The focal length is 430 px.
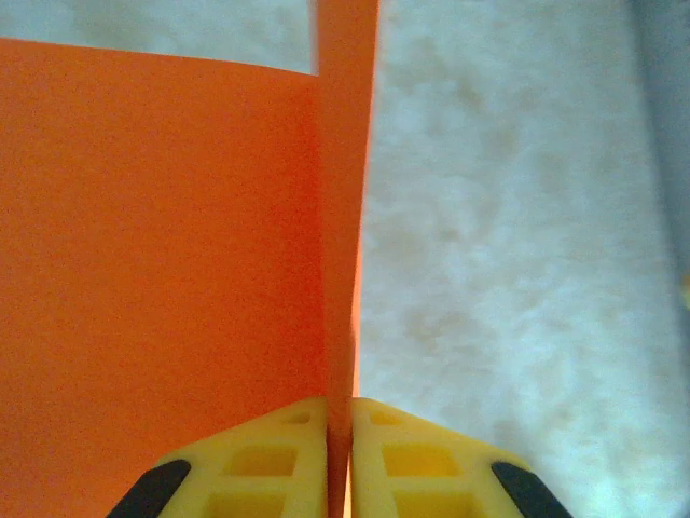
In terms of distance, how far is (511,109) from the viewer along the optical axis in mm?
407

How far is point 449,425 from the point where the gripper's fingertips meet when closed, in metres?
0.267

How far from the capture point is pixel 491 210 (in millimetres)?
377

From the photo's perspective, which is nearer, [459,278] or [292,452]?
[292,452]

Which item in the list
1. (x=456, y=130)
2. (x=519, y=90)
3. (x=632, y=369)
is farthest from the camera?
(x=632, y=369)

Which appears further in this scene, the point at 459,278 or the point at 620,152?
the point at 620,152

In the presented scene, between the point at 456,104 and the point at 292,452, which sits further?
the point at 456,104

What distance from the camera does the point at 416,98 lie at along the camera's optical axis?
0.343 m

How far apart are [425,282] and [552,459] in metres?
0.221

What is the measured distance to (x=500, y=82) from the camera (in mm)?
402

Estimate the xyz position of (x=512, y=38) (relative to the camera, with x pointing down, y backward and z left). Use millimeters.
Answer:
(-223, -418, -174)

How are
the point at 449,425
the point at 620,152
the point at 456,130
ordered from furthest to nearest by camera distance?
the point at 620,152, the point at 456,130, the point at 449,425

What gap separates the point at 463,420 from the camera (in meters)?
0.337

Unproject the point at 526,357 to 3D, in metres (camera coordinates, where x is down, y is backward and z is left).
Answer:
(0.086, -0.384, -0.172)

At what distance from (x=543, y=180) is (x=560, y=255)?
0.251 ft

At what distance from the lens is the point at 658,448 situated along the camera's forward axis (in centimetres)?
49.0

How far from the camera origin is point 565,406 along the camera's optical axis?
407 millimetres

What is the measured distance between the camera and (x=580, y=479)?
1.343 feet

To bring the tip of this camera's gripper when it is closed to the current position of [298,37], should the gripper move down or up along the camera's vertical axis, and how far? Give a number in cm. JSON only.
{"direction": "up", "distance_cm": 19.0}

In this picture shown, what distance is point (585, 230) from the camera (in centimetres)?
45.4

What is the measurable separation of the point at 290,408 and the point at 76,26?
24.4 centimetres

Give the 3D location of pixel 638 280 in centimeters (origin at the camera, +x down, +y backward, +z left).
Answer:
(2.1, -50.5, -36.2)

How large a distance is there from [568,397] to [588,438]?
53 mm

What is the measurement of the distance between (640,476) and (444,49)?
49.8 centimetres

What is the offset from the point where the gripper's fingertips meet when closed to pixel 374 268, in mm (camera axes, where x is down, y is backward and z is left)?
(-30, -212, -26)

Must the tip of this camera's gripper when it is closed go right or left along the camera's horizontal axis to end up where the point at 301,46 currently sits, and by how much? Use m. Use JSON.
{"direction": "left", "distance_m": 0.026}

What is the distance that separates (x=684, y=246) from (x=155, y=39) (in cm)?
67.2
